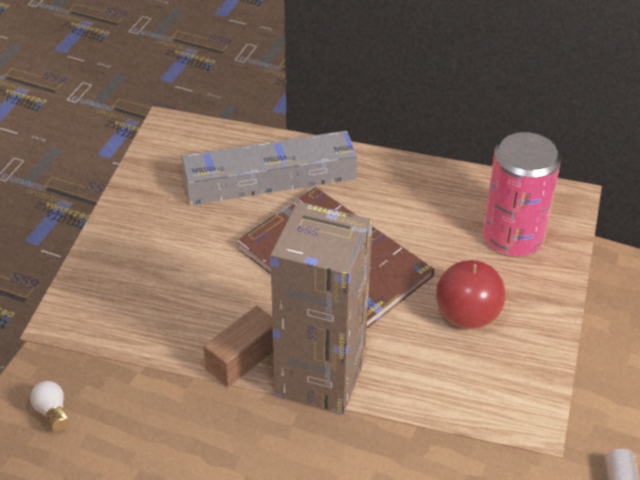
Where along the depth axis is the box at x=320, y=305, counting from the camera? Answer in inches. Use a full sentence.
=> The scene depth at the box at x=320, y=305 is 40.0 in.
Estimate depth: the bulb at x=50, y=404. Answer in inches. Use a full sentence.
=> The bulb at x=50, y=404 appears at a camera distance of 43.0 in.
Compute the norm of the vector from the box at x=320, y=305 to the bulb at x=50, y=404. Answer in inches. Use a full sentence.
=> Taking depth into account, the box at x=320, y=305 and the bulb at x=50, y=404 are 10.9 in apart.
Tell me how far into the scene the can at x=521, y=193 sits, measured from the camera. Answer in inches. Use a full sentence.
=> The can at x=521, y=193 has a depth from the camera of 46.8 in.
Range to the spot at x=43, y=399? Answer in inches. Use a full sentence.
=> As far as I can tell, the spot at x=43, y=399 is 43.1 in from the camera.
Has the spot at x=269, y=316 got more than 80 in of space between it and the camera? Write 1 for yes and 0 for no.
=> 0
